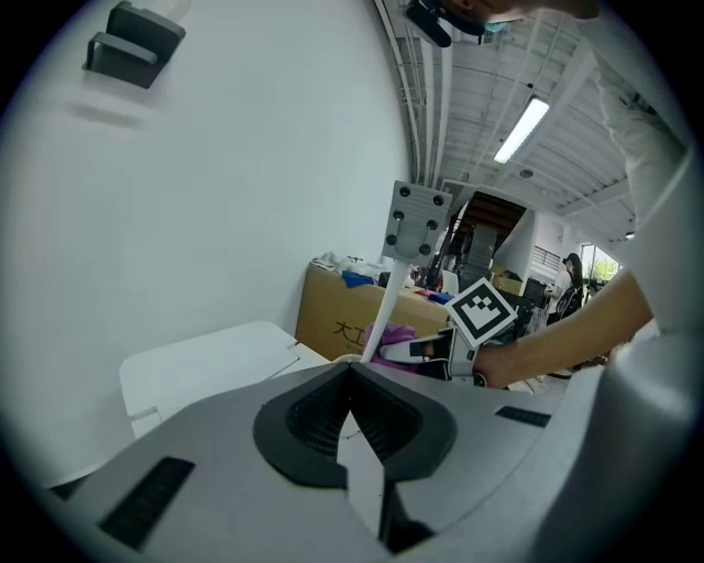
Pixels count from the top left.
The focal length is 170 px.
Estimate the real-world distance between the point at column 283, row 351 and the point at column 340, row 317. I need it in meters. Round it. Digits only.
0.36
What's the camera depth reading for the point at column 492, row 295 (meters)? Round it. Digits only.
0.16
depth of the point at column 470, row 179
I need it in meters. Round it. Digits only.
2.47
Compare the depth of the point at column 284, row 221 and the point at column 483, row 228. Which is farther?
point at column 483, row 228
